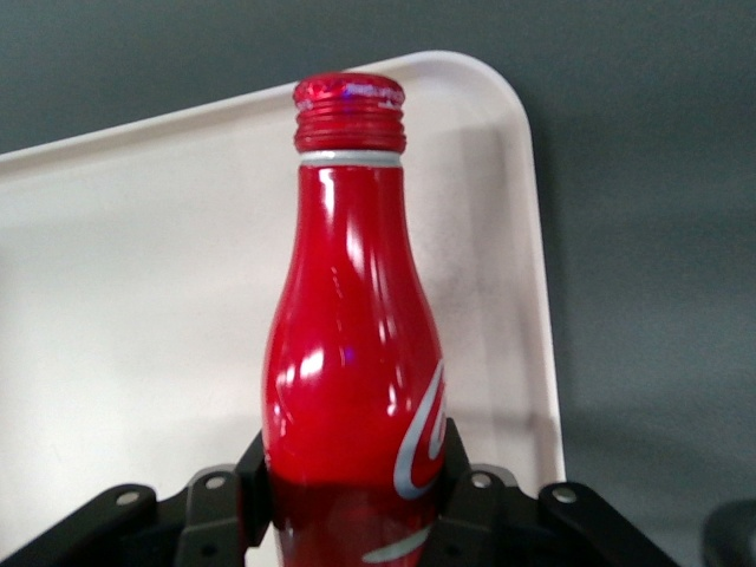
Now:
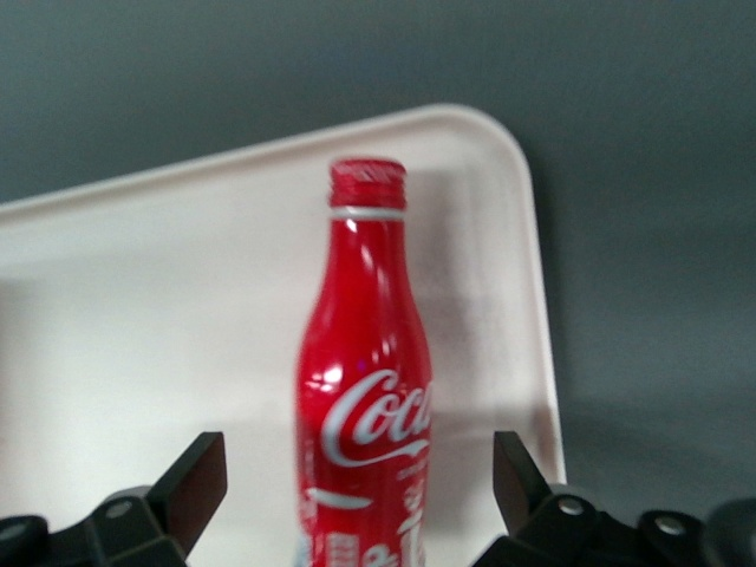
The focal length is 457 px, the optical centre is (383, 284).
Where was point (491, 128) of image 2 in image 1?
[488, 77]
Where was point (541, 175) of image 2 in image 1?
[542, 132]
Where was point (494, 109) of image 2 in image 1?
[491, 57]
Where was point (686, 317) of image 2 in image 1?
[697, 291]
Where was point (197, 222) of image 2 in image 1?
[165, 183]
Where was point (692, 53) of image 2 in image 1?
out of view
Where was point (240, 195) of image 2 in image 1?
[211, 153]
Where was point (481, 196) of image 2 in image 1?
[475, 155]
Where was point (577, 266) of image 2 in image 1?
[578, 234]
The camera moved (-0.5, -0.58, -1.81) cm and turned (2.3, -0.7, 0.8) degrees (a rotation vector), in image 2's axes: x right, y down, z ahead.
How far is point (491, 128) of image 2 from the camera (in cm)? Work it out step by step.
In image 1: (488, 77)
Lens distortion: small
With the camera's turn undone = (488, 77) rotated by (-2.3, 0.7, -0.8) degrees = (489, 97)
Shift in y = 97 - 128 = -31 px
Pixels from centre = 97 - 284 = -187 px
Depth = (focal length × move down - pixels from centre × move ahead) / shift = (457 × (-0.58) - (-187) × (-1.81)) / (-31) = (-265.06 - 338.47) / (-31) = -603.53 / (-31) = 19.5 cm
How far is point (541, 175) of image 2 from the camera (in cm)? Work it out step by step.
In image 1: (542, 132)
Lens distortion: small
With the camera's turn undone = (542, 132) rotated by (-2.3, 0.7, -0.8) degrees = (544, 149)
Shift in y = 149 - 175 = -26 px
Pixels from centre = 149 - 284 = -135 px
Depth = (focal length × move down - pixels from centre × move ahead) / shift = (457 × (-0.58) - (-135) × (-1.81)) / (-26) = (-265.06 - 244.35) / (-26) = -509.41 / (-26) = 19.6 cm
